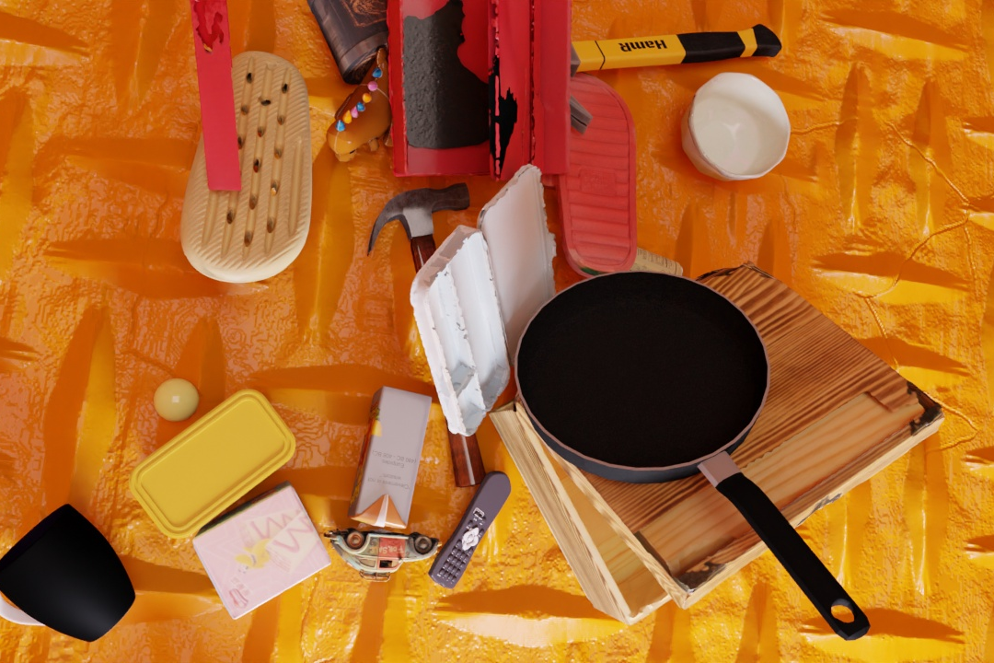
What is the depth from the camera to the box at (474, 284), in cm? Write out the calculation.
Edge pixels: (539, 172), (433, 383)
Physical span parallel to the image plane ≈ 21.6 cm
Apparent span = √((539 − 433)² + (383 − 172)²) = 236 px
Focal length ≈ 840 px
Distance from the camera = focal length × physical span / apparent span = 840 × 21.6 / 236 = 76.9 cm
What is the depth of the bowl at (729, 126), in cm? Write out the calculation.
Edge pixels: (681, 127), (790, 127)
Physical span parallel to the image plane ≈ 11.9 cm
Apparent span = 790 − 681 = 109 px
Distance from the camera = focal length × physical span / apparent span = 840 × 11.9 / 109 = 91.7 cm
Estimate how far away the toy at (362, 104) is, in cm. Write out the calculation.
Edge pixels: (387, 56), (327, 143)
Physical span parallel to the image plane ≈ 10.2 cm
Apparent span = √((387 − 327)² + (143 − 56)²) = 106 px
Distance from the camera = focal length × physical span / apparent span = 840 × 10.2 / 106 = 80.8 cm
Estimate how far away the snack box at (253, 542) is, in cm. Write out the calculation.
Edge pixels: (209, 578), (312, 522)
Physical span parallel to the image plane ≈ 10.5 cm
Apparent span = √((312 − 209)² + (578 − 522)²) = 117 px
Distance from the camera = focal length × physical span / apparent span = 840 × 10.5 / 117 = 75.4 cm
